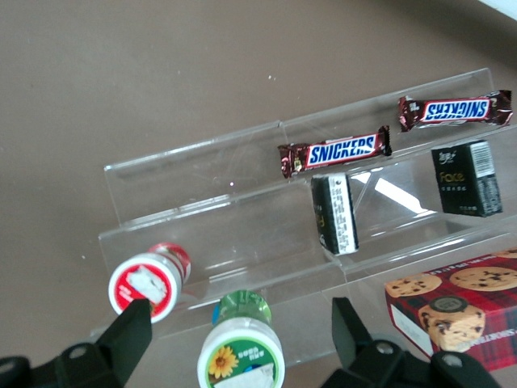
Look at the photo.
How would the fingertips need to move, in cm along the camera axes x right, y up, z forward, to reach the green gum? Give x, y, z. (-0.4, -4.2, 3.6)
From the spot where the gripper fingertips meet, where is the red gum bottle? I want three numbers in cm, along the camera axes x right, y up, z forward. (-8.0, -1.7, 9.4)
